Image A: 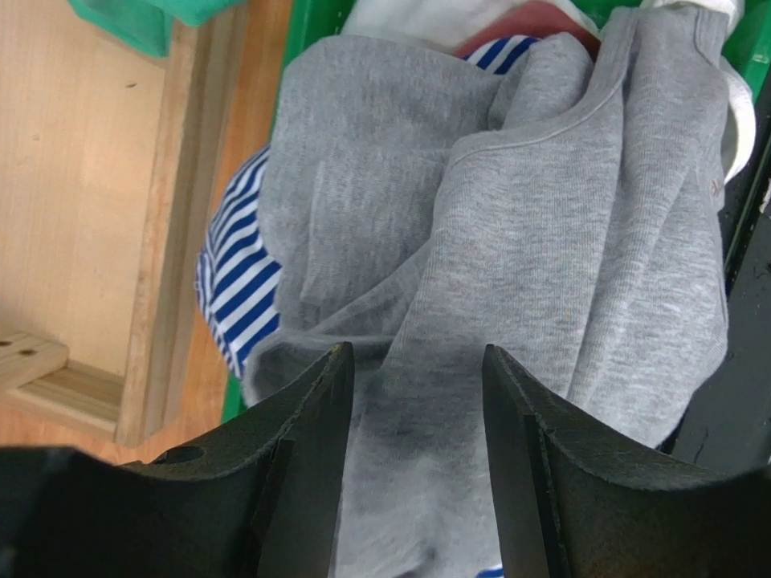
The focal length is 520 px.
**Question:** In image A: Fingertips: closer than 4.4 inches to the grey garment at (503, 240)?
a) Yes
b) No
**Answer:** a)

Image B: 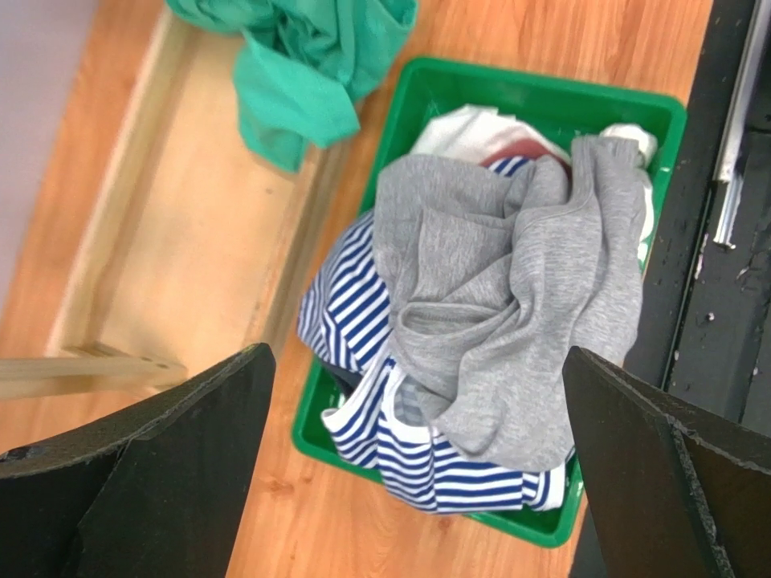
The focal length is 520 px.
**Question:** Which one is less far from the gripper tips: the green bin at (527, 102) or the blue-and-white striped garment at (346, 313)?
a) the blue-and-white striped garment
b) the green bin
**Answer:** a)

